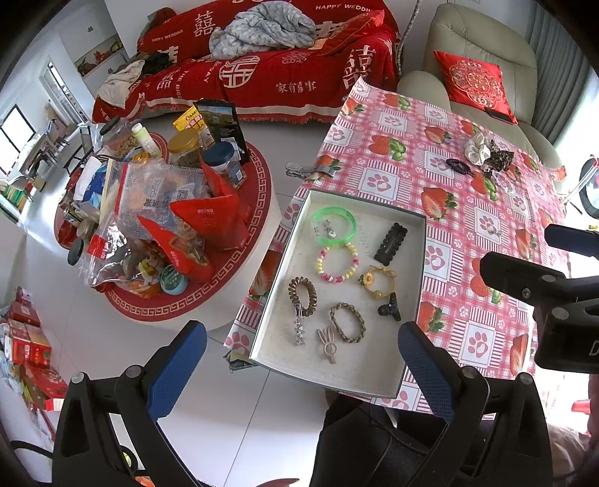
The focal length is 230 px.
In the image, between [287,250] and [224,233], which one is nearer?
[287,250]

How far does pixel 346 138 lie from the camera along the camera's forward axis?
487mm

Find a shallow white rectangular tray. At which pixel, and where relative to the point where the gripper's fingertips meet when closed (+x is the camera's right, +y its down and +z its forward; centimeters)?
[419,262], offset (18.7, -2.5, 20.6)

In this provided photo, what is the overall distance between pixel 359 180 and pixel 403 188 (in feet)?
0.295

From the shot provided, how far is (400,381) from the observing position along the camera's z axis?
0.862ft

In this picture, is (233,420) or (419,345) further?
(233,420)

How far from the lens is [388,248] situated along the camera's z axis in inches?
14.14

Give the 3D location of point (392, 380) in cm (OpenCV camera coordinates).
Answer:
(13.0, 17.7, 27.9)

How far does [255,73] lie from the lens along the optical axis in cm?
98.5

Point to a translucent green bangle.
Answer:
(334,226)

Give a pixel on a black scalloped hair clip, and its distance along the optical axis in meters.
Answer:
(390, 244), 0.361 meters

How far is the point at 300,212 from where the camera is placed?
1.226 feet

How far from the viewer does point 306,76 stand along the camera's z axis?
93.5 centimetres

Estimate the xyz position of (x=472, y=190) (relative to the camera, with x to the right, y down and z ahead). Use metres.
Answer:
(0.385, -0.148, 0.403)

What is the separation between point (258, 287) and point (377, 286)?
0.606 feet

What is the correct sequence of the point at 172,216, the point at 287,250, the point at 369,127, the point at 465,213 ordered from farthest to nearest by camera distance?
the point at 172,216
the point at 369,127
the point at 465,213
the point at 287,250

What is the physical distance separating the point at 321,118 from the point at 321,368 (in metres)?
1.265

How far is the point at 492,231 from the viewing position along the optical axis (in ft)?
1.183

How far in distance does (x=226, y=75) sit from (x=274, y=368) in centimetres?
150.6

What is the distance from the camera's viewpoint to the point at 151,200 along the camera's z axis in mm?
564
